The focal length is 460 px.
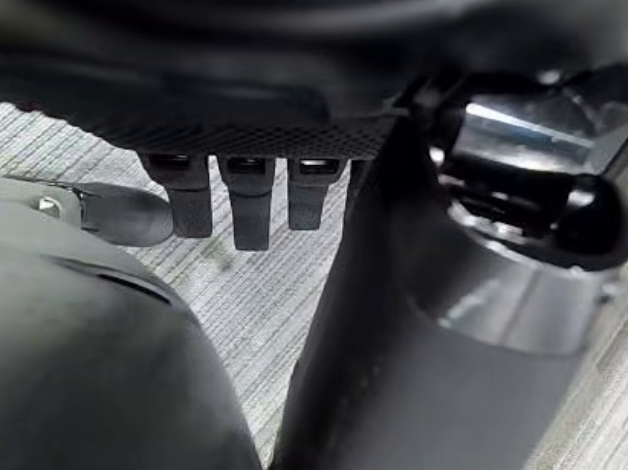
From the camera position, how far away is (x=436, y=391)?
0.224 feet

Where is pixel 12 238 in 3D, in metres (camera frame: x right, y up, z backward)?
(-0.111, -0.001, -0.169)

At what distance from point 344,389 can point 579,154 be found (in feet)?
0.167

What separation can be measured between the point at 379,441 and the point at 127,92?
0.065 metres

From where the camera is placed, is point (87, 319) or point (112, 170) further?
point (112, 170)

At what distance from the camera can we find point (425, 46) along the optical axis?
5.6 cm

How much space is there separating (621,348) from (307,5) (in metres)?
1.104

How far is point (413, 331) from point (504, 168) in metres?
0.027

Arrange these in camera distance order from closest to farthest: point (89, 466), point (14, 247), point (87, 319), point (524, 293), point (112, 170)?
point (524, 293)
point (89, 466)
point (87, 319)
point (14, 247)
point (112, 170)

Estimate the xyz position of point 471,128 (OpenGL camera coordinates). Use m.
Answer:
(0.022, 0.015, -0.064)

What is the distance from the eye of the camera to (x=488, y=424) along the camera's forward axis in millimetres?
70

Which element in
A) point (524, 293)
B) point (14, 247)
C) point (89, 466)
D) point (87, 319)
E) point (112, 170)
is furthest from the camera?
point (112, 170)

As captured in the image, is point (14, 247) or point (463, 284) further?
point (14, 247)

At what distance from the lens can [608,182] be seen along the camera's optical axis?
0.072 m

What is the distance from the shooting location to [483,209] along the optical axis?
0.227ft

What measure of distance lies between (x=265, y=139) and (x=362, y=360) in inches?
1.59

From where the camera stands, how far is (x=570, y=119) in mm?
63

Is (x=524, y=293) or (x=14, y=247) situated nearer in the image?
(x=524, y=293)

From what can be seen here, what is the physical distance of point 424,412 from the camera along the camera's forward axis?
7.0 centimetres

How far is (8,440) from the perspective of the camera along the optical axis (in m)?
0.092

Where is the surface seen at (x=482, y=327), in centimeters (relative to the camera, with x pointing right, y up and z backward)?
(2.3, -1.3, -6.3)

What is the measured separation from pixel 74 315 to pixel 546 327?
0.119 meters

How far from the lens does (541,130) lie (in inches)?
2.55
